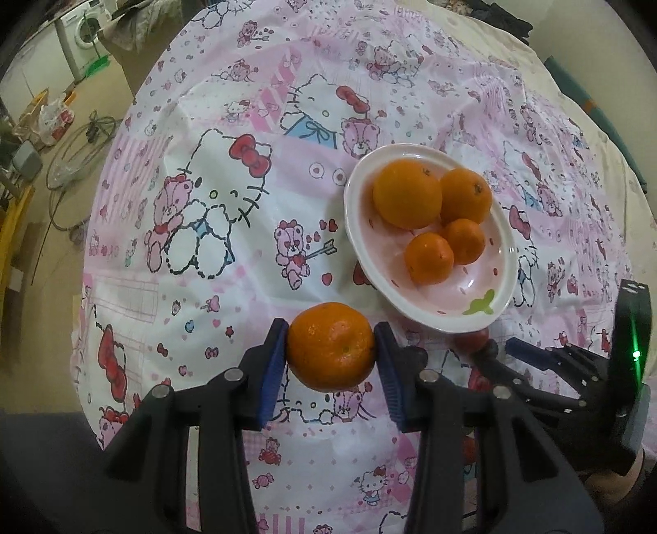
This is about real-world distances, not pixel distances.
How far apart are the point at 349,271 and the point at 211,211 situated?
12.0cm

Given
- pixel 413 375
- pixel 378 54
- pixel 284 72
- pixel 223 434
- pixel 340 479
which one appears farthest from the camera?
pixel 378 54

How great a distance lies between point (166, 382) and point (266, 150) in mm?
202

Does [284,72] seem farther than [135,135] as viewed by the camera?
Yes

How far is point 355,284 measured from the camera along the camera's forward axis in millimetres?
202

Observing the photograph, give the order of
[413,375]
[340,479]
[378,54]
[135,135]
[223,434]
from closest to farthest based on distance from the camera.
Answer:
[223,434]
[413,375]
[340,479]
[135,135]
[378,54]

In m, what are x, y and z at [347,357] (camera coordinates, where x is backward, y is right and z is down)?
(-0.099, 0.007, 0.038)

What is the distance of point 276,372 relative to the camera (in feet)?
0.292

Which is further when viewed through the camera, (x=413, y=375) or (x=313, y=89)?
(x=313, y=89)

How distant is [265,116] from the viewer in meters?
0.214

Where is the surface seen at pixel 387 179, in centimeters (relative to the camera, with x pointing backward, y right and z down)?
(-19.9, 4.7, -7.0)

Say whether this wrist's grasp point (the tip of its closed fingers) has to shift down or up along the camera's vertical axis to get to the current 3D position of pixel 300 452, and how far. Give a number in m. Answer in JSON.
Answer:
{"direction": "down", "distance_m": 0.093}

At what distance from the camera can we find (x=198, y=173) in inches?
7.19

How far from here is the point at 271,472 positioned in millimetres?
125

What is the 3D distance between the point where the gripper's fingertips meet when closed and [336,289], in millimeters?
67

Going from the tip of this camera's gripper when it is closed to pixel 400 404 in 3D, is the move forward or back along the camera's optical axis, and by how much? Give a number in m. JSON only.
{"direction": "back", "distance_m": 0.064}

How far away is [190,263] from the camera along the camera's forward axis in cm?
15.7

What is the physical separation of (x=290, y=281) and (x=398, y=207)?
0.104 meters

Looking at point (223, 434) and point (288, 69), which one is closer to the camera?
point (223, 434)

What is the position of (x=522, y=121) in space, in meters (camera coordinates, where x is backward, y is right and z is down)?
(-0.320, 0.365, -0.270)

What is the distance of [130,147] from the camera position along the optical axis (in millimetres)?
192

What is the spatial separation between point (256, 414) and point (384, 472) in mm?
154

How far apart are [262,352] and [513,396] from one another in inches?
3.61

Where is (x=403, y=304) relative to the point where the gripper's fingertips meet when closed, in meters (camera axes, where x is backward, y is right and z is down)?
(-0.051, 0.054, -0.004)

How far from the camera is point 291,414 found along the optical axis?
0.151m

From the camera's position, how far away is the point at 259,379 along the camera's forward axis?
7.5 centimetres

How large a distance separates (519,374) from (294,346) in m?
0.185
